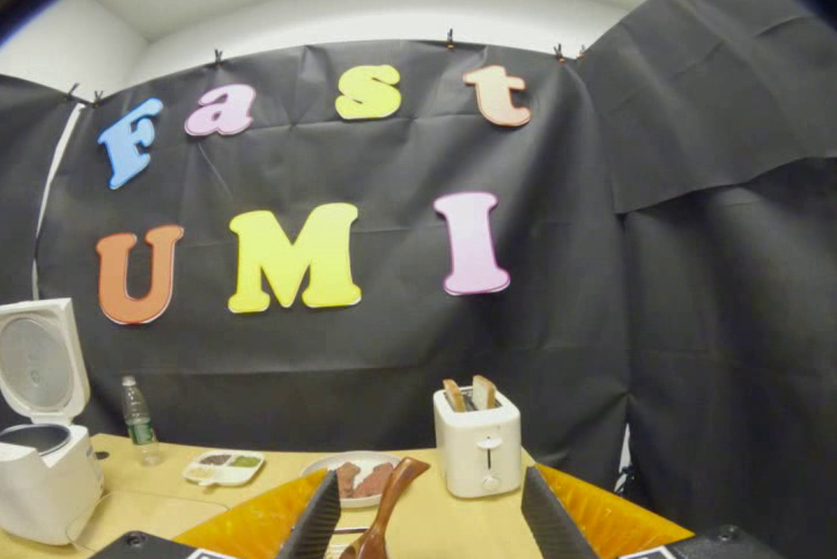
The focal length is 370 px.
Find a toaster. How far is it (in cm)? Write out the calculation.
Position in the image: (478, 435)
Edge pixels: (437, 445), (519, 438)
Apparent span = √((519 − 437)² + (445 − 438)²) = 82 px
Actual span ≈ 13.3 cm
Distance from the camera = focal length × actual span ÷ apparent span = 370 × 13.3 ÷ 82 = 60.0 cm
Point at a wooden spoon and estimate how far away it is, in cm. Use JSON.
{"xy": [364, 557], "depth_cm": 31.1}
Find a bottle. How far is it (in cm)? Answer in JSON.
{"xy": [133, 404], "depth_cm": 62.3}
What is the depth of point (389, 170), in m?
0.99
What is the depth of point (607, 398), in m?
0.96
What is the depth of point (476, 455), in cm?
55.7
